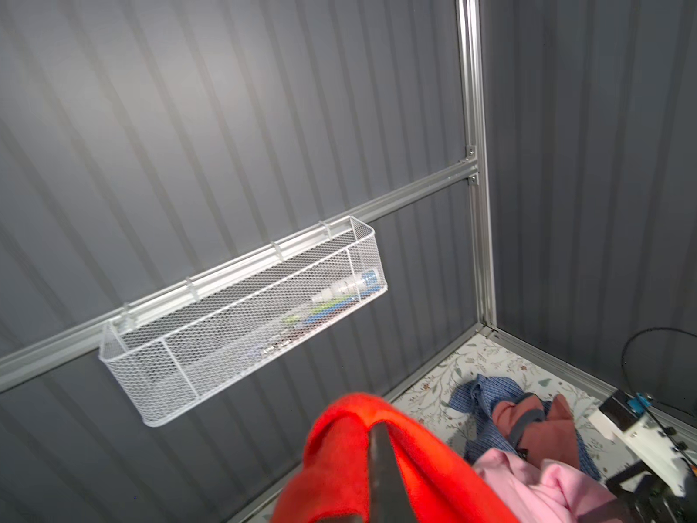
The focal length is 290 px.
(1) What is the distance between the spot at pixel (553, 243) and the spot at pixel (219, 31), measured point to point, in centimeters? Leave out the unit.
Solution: 72.8
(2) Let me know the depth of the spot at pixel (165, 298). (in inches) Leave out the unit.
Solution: 17.6
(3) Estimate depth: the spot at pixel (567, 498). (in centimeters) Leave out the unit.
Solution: 35.1
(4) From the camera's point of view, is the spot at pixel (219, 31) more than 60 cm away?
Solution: Nope
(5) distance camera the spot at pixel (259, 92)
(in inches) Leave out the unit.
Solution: 17.9
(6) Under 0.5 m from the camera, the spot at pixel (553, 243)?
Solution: Nope
